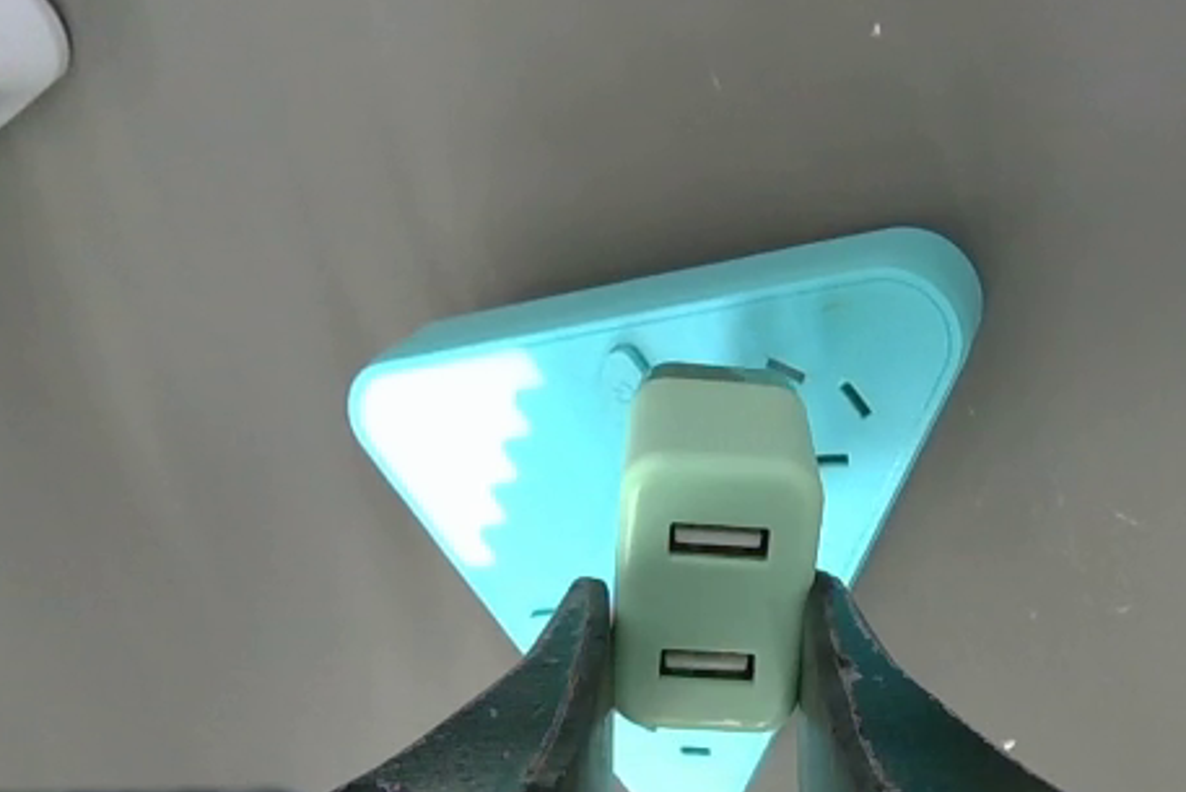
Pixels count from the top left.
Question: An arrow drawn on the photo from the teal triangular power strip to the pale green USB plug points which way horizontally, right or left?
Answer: right

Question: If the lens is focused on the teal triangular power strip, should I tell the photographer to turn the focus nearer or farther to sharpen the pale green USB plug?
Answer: nearer

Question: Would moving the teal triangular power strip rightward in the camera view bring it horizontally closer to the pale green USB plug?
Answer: yes

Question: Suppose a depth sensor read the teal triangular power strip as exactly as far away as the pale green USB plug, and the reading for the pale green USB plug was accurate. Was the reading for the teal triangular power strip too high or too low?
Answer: too low

